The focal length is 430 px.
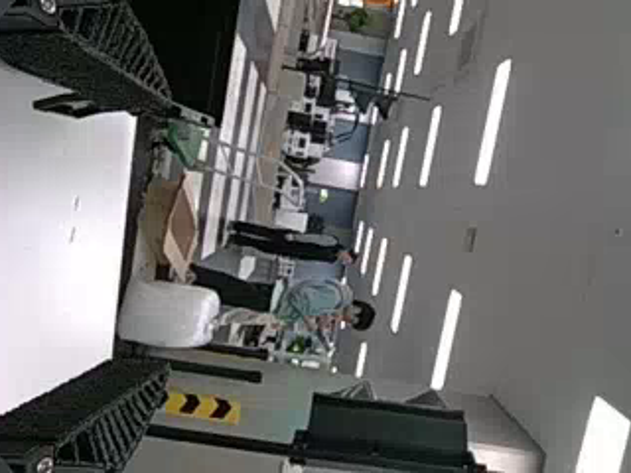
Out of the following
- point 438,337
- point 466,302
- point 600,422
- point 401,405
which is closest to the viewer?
point 401,405

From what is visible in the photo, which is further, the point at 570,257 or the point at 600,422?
the point at 570,257

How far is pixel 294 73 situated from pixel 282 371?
16.354 feet

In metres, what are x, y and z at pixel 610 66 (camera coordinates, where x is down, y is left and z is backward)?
(-1.101, -1.899, -2.654)

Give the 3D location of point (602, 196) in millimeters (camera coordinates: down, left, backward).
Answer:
(-244, -1729, -2493)

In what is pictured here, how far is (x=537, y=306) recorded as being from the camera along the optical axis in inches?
117.06

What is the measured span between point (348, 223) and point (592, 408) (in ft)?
32.996

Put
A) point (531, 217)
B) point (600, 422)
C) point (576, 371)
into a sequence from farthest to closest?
point (531, 217) > point (576, 371) > point (600, 422)

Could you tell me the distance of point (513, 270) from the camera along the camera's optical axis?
134.41 inches

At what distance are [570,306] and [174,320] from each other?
2.407 m

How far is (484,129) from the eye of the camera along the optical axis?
4.669 meters

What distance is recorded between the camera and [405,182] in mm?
8059

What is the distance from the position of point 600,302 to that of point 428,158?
180.69 inches

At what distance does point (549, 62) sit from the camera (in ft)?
11.353

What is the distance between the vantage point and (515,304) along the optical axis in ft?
10.798

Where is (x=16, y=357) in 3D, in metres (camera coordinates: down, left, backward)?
(0.127, 0.310, -0.454)

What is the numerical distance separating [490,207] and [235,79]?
2892mm

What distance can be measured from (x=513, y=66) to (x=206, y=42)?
14.613ft

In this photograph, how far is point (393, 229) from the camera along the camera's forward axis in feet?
27.106

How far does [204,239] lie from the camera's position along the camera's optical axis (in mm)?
4454

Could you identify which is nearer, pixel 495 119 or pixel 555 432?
pixel 555 432

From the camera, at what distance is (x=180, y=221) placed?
2945 mm
